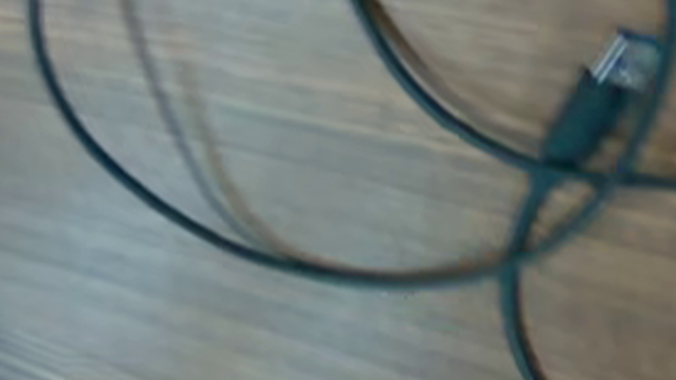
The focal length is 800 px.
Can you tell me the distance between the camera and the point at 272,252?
25.8cm

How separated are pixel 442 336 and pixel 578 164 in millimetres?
72

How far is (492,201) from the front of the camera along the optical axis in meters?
0.219

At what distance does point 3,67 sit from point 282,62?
107 millimetres

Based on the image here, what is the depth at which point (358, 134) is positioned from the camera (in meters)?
0.228

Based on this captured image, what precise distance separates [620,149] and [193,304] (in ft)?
0.508

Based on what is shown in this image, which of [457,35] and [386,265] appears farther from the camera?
[386,265]

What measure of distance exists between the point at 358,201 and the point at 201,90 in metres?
0.059

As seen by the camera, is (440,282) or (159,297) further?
(159,297)

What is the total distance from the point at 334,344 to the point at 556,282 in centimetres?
7.8

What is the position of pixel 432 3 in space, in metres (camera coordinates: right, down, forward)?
(0.025, -0.048, 0.203)

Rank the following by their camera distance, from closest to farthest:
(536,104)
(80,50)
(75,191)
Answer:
(536,104)
(80,50)
(75,191)

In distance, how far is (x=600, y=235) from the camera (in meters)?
0.211

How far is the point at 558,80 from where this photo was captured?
7.79 inches

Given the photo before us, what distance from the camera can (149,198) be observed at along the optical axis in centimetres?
26.8

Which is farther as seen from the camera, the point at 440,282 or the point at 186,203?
the point at 186,203

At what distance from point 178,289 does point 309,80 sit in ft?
0.319

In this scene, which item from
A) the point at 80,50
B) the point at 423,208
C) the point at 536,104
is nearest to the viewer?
the point at 536,104

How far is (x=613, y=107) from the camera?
0.618 ft

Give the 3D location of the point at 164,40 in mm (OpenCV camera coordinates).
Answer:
(-52, -45, 242)

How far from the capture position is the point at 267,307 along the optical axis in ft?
0.880

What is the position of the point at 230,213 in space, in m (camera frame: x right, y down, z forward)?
(-0.034, 0.007, 0.258)

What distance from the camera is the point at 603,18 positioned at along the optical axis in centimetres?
18.8
